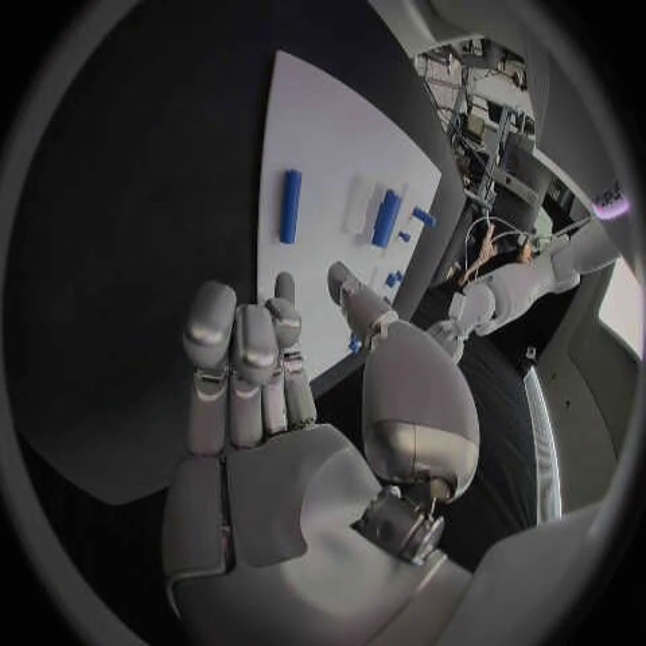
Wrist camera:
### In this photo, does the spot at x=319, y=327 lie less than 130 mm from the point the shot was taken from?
no

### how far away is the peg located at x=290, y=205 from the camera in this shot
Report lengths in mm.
144 mm

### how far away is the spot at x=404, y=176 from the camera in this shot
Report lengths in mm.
233 mm

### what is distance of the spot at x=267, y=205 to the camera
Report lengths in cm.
14.2 cm

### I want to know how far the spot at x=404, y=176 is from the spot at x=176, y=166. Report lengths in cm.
29.2 cm

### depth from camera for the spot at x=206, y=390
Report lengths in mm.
72 mm

